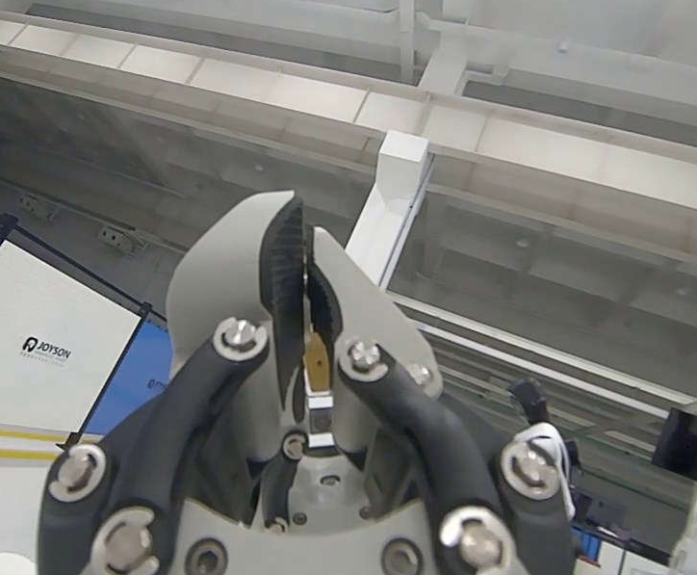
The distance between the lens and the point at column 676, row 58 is 259.3 in.
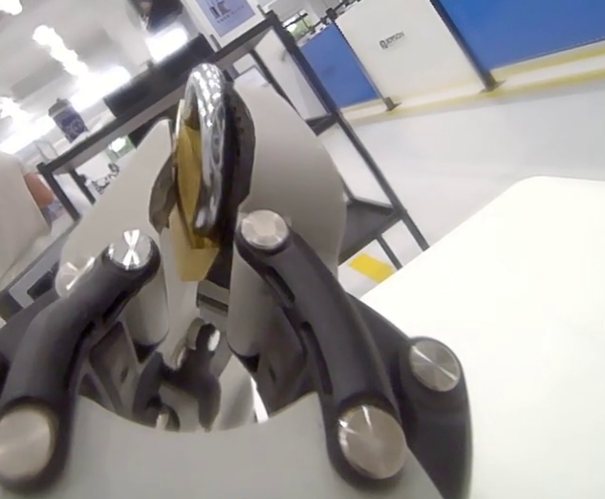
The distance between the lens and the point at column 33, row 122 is 225.2 in.
